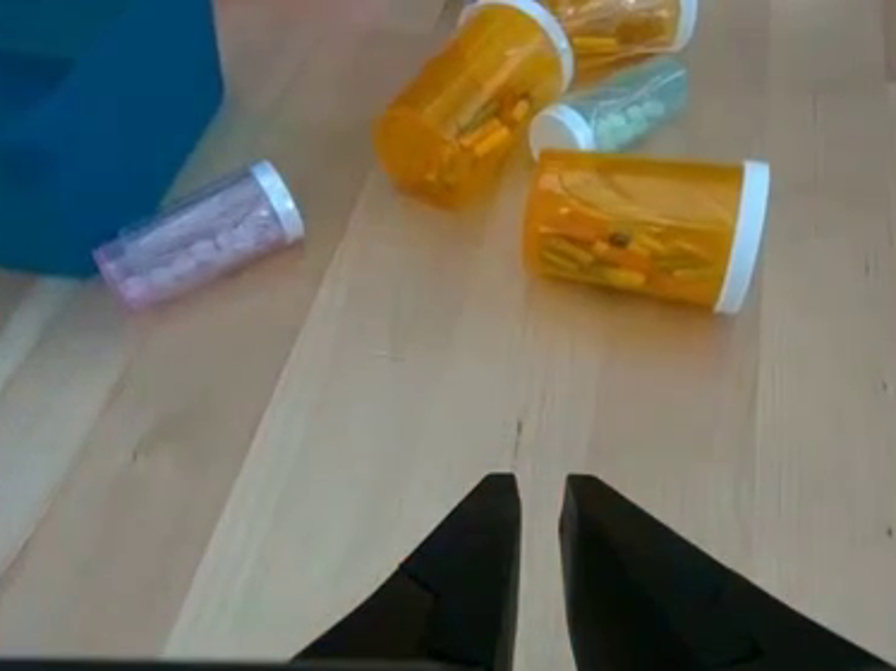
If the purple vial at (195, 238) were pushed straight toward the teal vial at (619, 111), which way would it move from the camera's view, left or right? right
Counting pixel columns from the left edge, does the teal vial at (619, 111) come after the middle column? yes
